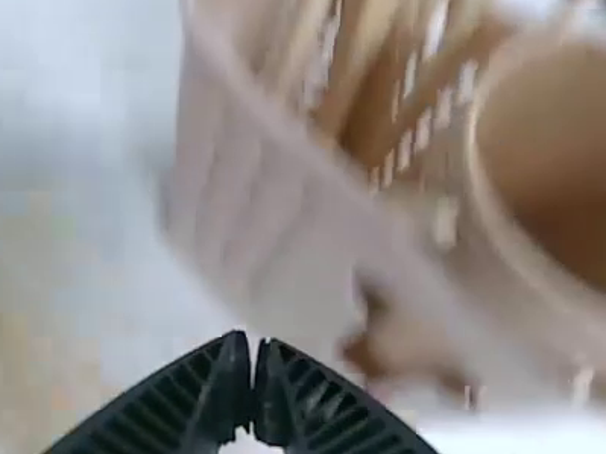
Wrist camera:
[request] How far is the point at (49, 307) from me, looking through this camera?
[reply] 27.5 centimeters
[request] Give me the range from the camera to the point at (34, 61).
[reply] 31.7 centimeters
[request] Given the point at (318, 438) and the point at (87, 52), return the one closer to the camera.
[reply] the point at (318, 438)
[request] nearer the camera? the point at (137, 28) or the point at (374, 419)
[reply] the point at (374, 419)
[request] How far does the point at (125, 252) lie from the point of view of this shot?
[reply] 29.0 centimeters
